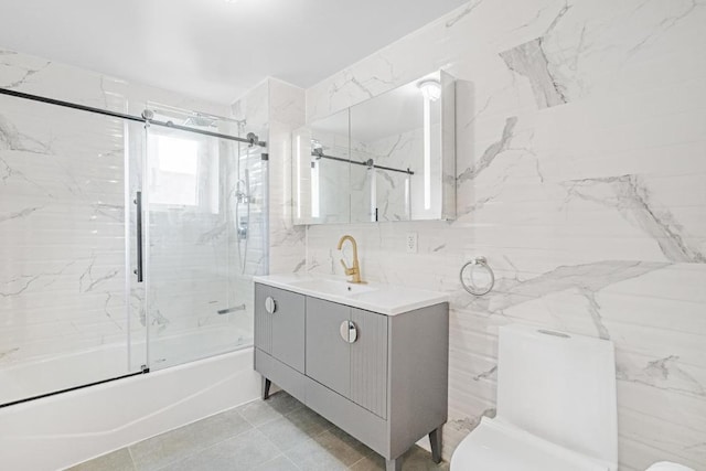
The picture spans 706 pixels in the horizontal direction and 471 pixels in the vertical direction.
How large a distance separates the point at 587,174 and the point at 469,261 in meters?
0.61

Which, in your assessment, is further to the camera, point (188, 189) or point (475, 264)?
point (188, 189)

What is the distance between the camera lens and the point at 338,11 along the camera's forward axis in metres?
1.79

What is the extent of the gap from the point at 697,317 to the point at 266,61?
2.57 metres

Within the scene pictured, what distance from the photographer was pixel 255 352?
2389 mm

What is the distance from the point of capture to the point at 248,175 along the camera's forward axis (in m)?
2.65

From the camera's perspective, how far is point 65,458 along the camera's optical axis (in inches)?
66.7

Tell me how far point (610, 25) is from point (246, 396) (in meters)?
2.79

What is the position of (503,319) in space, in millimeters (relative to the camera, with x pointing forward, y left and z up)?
(1534, -689, -384)

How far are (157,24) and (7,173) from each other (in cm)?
145

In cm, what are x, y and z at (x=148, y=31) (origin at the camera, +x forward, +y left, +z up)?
(196, 120, 119)

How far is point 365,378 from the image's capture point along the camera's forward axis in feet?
5.10

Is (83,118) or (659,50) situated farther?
(83,118)

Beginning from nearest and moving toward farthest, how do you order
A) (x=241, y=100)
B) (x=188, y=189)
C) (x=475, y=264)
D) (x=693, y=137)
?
(x=693, y=137)
(x=475, y=264)
(x=188, y=189)
(x=241, y=100)

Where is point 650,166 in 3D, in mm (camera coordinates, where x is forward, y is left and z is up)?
(1170, -1037, 242)

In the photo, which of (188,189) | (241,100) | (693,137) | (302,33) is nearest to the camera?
(693,137)

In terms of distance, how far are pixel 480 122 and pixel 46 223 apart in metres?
2.89

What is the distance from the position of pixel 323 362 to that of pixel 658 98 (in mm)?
1782

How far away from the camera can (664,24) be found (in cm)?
115

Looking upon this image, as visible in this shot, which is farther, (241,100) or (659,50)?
(241,100)

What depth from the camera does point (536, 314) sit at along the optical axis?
1.44 m

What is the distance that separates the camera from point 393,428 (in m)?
1.45

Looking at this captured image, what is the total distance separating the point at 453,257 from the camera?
68.1 inches
